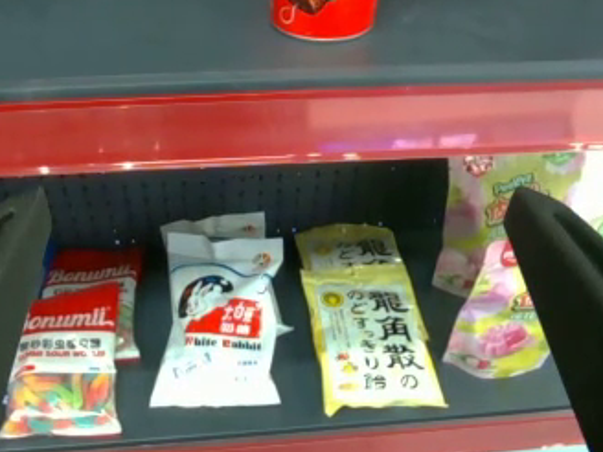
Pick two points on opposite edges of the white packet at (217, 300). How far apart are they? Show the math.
Physical span ~ 20.5 cm
Opposite edges: (214, 404), (219, 241)
Apparent span = sqrt((219 - 214)**2 + (404 - 241)**2) = 163 px
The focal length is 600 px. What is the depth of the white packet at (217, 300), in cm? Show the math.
Depth = focal length * physical span / apparent span = 600 * 20.5 / 163 = 75.5 cm
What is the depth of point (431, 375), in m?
0.710
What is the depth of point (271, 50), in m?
0.359
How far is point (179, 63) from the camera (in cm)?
34.9
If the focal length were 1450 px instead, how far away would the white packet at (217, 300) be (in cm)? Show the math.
Depth = focal length * physical span / apparent span = 1450 * 20.5 / 163 = 182.4 cm
